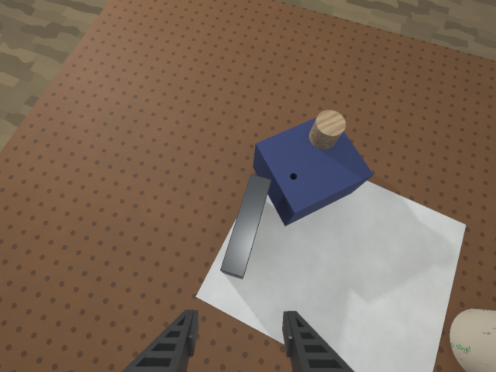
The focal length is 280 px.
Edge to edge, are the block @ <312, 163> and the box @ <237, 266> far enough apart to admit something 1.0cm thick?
no

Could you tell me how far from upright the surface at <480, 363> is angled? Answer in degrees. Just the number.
0

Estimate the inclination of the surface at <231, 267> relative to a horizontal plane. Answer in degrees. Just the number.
0

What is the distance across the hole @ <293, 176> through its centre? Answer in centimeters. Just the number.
0.8

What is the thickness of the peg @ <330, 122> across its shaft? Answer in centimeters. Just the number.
3.2

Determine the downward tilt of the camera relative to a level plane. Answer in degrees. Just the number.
70

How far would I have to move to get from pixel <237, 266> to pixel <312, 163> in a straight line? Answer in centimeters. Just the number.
14.0

